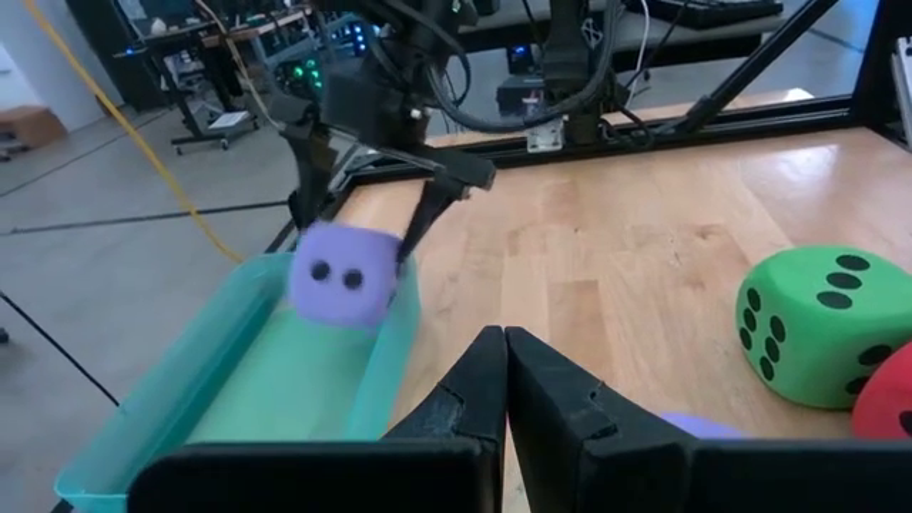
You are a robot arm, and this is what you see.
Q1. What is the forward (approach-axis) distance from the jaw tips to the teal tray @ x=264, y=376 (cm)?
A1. About 25.8 cm.

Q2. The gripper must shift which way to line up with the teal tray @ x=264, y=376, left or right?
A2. left

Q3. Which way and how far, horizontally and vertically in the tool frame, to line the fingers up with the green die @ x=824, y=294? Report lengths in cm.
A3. Move the gripper 20.8 cm right and 5.7 cm down.

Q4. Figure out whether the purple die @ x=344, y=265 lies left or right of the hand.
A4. Easy: left.

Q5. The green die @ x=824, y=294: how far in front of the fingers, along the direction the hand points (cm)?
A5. Still 15.5 cm.

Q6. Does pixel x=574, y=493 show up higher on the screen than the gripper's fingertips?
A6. No.

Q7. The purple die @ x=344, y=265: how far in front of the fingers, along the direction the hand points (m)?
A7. 0.232 m or so.

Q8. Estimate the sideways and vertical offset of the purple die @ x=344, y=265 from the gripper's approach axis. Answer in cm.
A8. Go 9.9 cm left and 6.8 cm down.

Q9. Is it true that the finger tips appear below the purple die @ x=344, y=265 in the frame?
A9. Yes.

